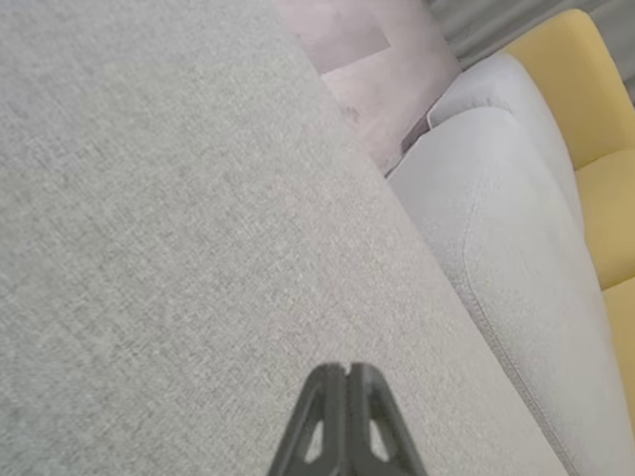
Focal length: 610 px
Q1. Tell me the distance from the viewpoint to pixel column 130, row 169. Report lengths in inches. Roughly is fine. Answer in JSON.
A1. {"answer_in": 8}

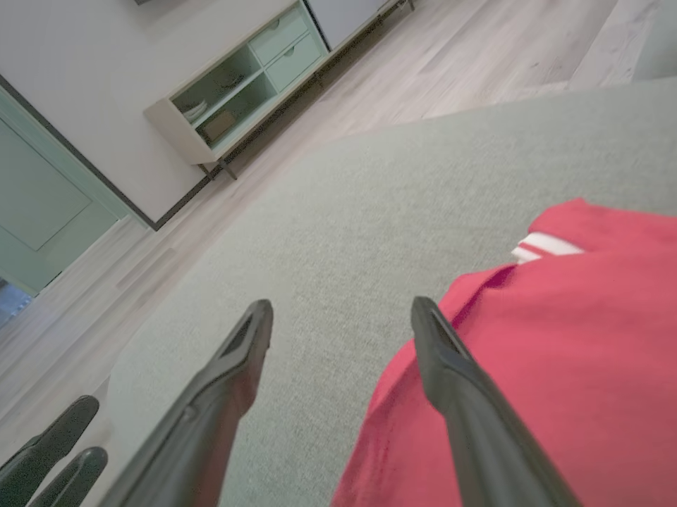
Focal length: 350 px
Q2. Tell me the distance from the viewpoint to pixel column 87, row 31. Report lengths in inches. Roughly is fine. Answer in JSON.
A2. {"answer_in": 65}

